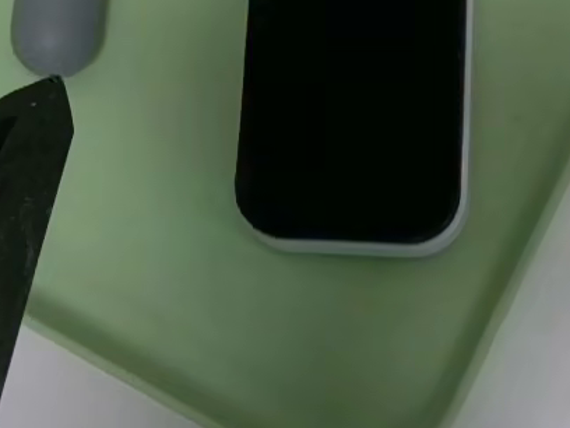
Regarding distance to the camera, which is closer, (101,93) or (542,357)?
(542,357)

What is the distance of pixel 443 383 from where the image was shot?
242 mm

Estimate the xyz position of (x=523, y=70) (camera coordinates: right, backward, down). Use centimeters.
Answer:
(6.6, -24.4, -3.9)

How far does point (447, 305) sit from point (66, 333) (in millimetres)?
106

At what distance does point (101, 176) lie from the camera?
262 mm

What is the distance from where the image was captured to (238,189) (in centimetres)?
23.1

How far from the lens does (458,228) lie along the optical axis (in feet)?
0.804

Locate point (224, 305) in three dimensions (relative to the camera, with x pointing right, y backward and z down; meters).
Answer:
(-0.016, -0.253, 0.025)

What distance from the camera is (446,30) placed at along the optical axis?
0.718 feet

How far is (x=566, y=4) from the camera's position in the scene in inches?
9.57

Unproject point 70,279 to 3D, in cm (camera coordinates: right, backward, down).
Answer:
(-6.0, -26.1, 1.8)

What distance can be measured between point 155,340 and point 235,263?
0.030 m

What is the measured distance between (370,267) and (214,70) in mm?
71

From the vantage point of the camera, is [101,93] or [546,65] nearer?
[546,65]

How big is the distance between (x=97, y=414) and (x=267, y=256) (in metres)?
0.064

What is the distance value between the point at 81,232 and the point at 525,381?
0.422ft

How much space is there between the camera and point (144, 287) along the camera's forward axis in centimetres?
25.7

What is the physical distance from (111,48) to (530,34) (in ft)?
0.393

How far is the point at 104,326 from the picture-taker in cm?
25.8

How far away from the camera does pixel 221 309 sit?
0.253m
